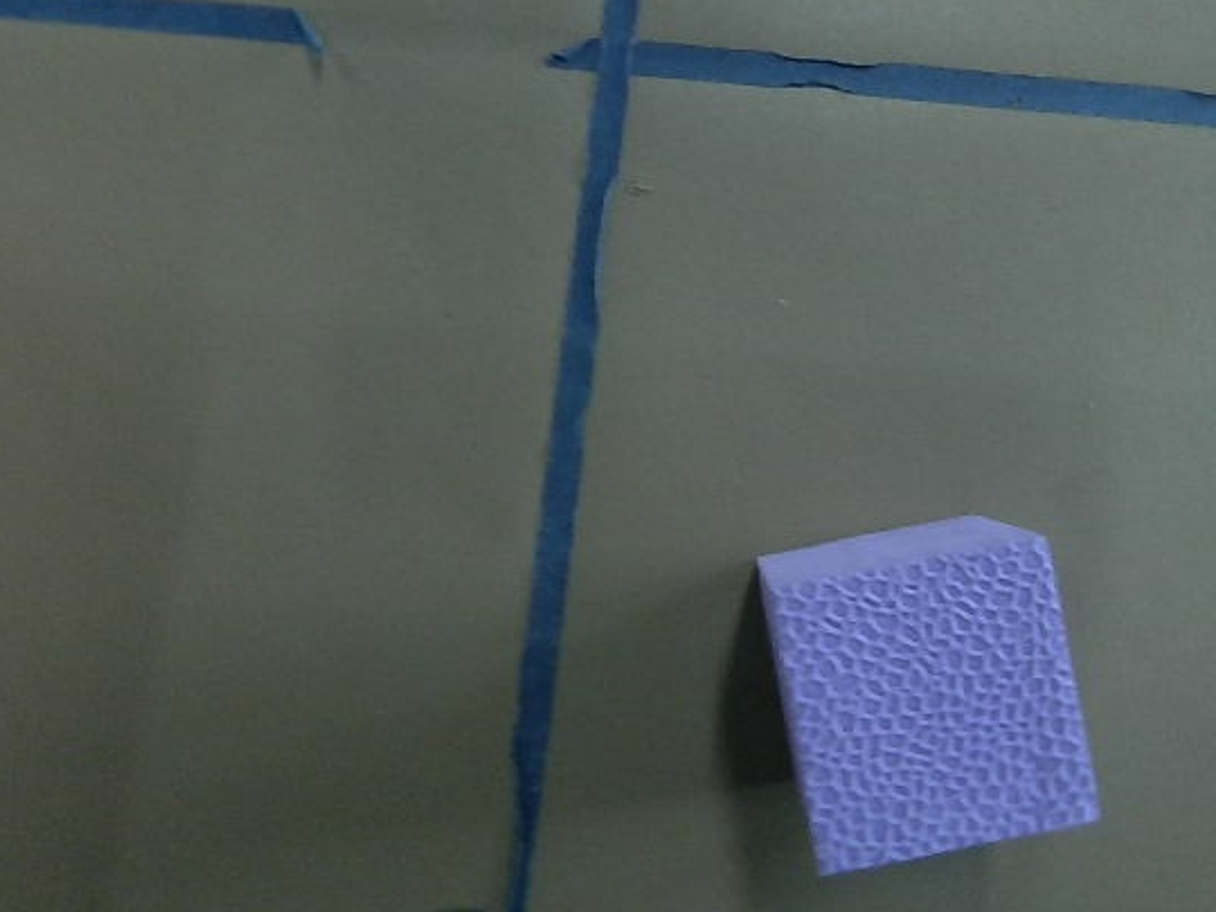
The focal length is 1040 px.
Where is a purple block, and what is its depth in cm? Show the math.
Pixel: (919, 640)
Endpoints: (788, 716), (1070, 660)
Span in the image = sqrt((1070 - 788)**2 + (716 - 660)**2) = 288 px
Physical span ~ 6.1 cm
Depth = focal length * physical span / span in the image = 1040 * 6.1 / 288 = 22.0 cm
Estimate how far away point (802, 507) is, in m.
0.282
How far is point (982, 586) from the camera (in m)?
0.221
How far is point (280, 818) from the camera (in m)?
0.276
